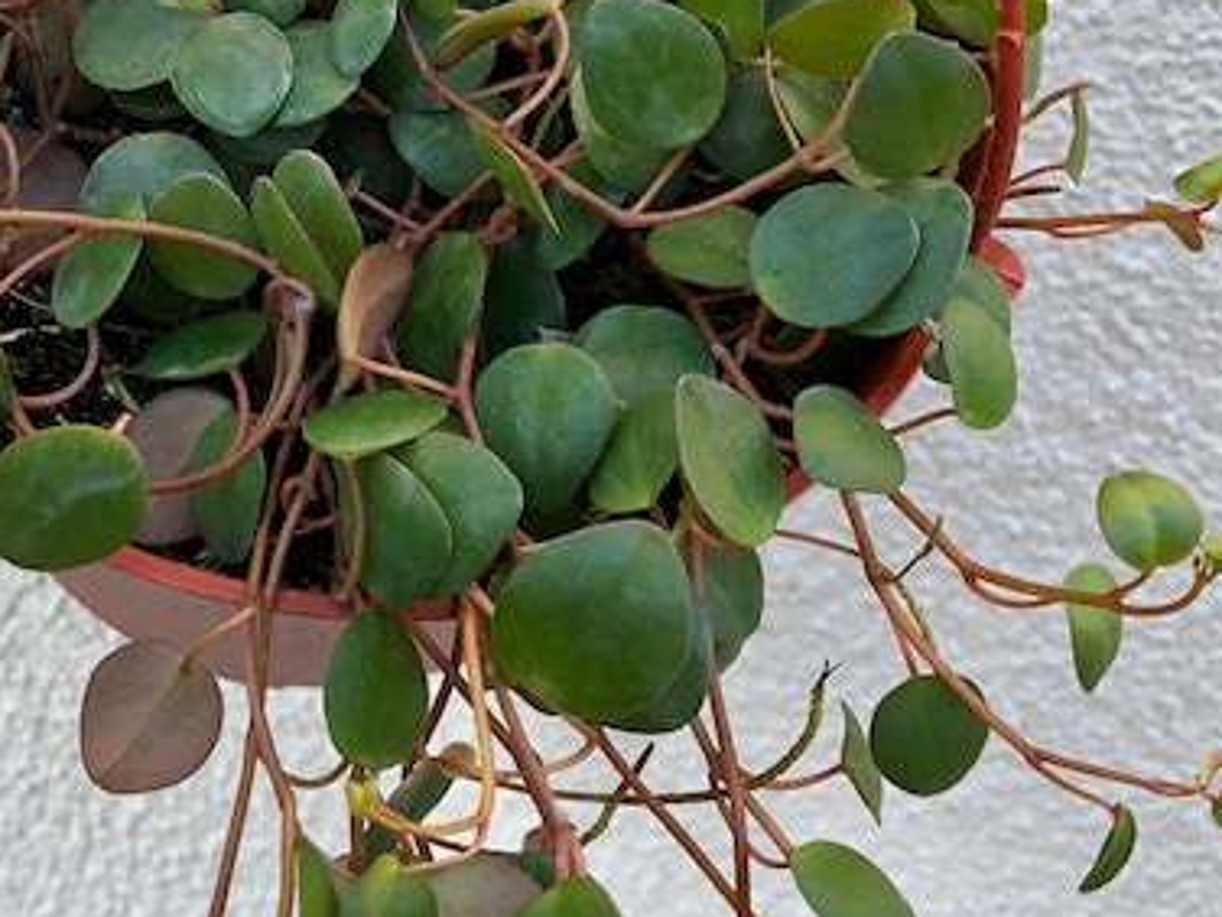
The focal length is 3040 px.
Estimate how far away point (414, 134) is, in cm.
32.1
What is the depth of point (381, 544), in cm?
29.2
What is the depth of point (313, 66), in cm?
31.6
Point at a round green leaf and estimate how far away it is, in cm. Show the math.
Pixel: (596, 619)
Endpoints: (515, 687), (677, 551)
Size in the image = sqrt((677 - 515)**2 + (687 - 551)**2) = 212 px
Actual size ~ 1.9 cm
Depth = focal length * actual size / size in the image = 3040 * 1.9 / 212 = 27.2 cm
